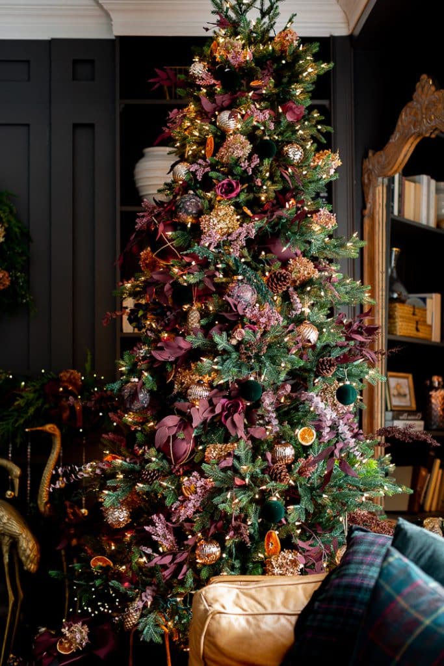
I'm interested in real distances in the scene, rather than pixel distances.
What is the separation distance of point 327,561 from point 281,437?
38 centimetres

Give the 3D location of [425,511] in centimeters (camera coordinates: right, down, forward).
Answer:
(95, 84, 320)

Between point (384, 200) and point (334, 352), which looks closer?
point (334, 352)

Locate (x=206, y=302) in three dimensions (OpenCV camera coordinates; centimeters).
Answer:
(-5, -9, 210)

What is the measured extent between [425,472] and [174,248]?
5.85 ft

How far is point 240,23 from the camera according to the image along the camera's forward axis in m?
2.22

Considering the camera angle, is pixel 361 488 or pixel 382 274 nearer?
pixel 361 488

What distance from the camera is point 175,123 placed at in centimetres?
229

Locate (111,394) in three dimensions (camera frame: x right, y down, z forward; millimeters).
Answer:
(-436, 242, 2686)

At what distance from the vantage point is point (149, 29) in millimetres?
3180

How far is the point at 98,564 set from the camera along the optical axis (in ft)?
7.20

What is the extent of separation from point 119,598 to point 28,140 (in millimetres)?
2196

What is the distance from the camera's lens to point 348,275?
3164 mm

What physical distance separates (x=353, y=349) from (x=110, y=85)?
193 cm

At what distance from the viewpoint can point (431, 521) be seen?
2.46 metres

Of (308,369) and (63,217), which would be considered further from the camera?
(63,217)

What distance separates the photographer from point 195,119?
2.24 m

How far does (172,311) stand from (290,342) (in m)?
0.41

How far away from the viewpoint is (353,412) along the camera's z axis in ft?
7.32

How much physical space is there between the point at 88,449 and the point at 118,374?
37 cm

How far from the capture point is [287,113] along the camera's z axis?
2.19 metres
